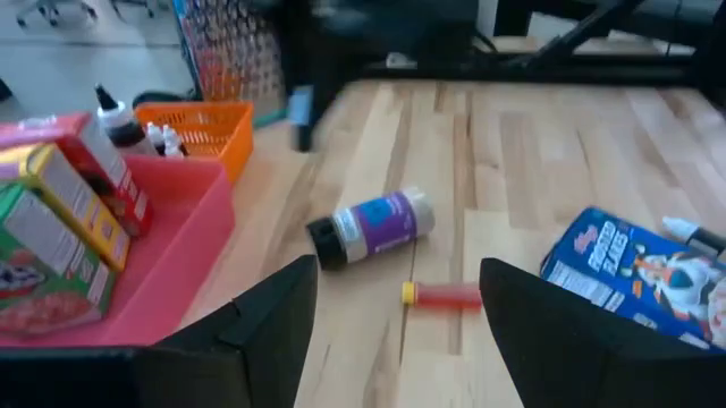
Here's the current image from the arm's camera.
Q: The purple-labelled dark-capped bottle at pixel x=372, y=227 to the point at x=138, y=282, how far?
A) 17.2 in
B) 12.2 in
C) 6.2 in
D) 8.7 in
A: D
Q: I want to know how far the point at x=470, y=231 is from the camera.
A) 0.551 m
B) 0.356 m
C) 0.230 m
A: B
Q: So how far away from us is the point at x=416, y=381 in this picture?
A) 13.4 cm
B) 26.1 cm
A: B
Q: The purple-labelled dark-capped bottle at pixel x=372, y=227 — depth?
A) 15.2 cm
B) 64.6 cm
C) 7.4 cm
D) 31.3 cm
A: D
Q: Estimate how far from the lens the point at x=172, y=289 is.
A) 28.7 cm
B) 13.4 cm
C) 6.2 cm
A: A
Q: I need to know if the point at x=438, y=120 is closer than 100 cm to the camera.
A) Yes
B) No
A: A
